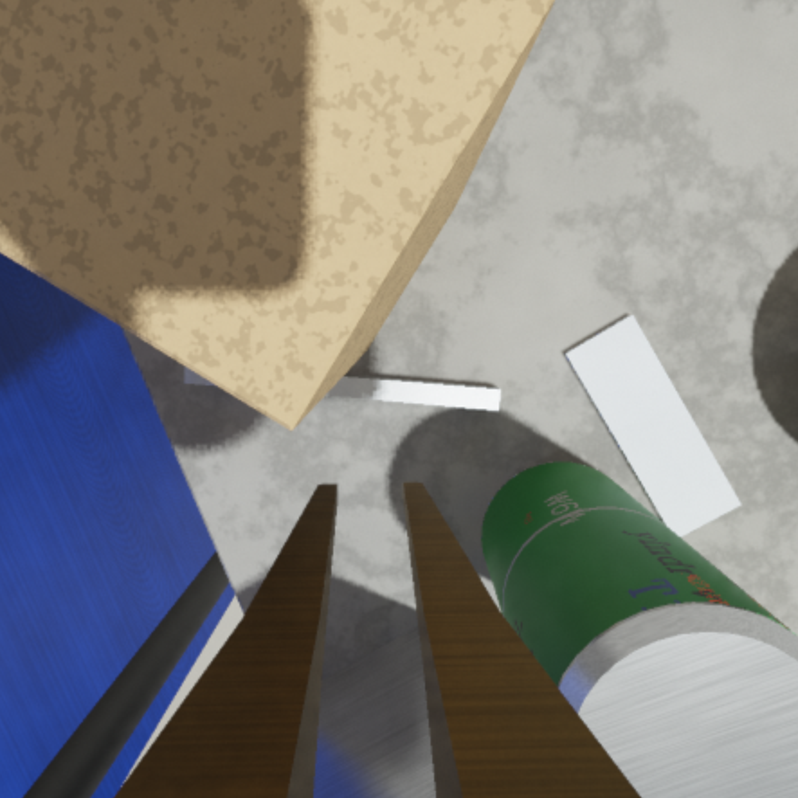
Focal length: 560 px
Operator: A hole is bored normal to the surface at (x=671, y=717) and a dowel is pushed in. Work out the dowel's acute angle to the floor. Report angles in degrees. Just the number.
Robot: 90
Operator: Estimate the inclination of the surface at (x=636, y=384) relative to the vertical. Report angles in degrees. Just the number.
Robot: 90
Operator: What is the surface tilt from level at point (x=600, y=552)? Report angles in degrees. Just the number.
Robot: 90
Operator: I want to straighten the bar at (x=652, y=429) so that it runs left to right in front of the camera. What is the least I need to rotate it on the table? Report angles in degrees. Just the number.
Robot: 59
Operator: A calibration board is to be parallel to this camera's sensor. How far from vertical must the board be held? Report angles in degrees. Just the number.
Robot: 81
